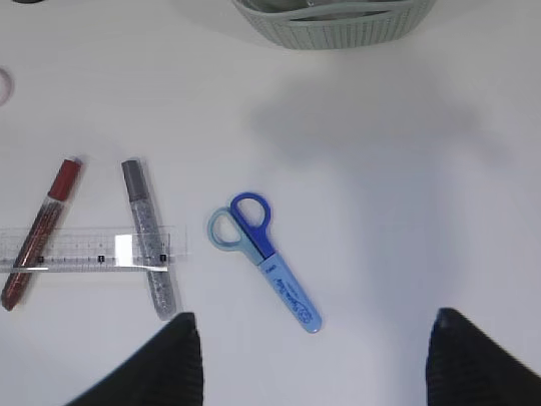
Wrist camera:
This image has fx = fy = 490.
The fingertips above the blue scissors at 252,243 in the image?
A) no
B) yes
A
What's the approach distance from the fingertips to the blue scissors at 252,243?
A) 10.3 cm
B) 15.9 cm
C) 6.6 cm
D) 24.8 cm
D
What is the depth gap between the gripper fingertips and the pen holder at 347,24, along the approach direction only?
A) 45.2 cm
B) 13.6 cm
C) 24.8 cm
C
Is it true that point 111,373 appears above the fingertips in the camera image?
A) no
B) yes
A
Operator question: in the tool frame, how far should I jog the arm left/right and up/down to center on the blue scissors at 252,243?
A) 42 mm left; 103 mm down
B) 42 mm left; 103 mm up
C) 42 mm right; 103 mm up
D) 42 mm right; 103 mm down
A
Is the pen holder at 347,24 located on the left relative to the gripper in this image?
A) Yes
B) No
B
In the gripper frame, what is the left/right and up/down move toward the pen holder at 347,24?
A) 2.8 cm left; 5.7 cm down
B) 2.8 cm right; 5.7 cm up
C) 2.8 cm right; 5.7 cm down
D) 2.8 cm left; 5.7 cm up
B
